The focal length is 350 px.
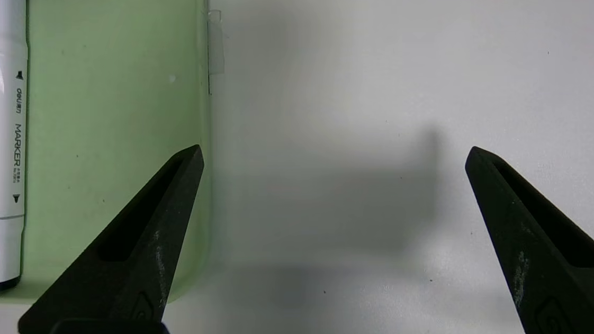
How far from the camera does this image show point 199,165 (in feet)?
0.413

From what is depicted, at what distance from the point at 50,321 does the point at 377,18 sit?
16.0 cm

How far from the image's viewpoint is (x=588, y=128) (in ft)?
0.479

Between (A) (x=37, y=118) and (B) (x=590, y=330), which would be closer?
(B) (x=590, y=330)

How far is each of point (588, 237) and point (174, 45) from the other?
0.175m

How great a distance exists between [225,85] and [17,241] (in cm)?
13.1

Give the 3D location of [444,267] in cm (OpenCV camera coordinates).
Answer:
(6.7, 4.5, 15.3)

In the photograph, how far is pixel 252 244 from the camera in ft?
0.540

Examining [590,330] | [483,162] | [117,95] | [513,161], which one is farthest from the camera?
[117,95]

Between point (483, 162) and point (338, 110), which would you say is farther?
point (338, 110)

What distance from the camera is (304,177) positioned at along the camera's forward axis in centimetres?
16.2

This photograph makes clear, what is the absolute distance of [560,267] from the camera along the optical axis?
0.243ft

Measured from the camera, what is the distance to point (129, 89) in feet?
0.565

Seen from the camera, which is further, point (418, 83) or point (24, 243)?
point (24, 243)

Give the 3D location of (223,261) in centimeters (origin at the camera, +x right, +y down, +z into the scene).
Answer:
(-3.5, 4.6, 16.6)

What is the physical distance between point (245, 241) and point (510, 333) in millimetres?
126

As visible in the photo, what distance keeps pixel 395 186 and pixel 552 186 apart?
68 mm

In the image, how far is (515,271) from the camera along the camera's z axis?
93mm

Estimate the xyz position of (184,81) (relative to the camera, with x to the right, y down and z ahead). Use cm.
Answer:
(-5.4, -4.1, 16.9)

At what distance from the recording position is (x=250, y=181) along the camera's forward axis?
0.544 ft

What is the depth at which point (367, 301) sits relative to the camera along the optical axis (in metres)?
0.157

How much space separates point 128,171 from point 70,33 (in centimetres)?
7.6

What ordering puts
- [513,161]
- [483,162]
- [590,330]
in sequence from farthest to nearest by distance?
[513,161], [483,162], [590,330]
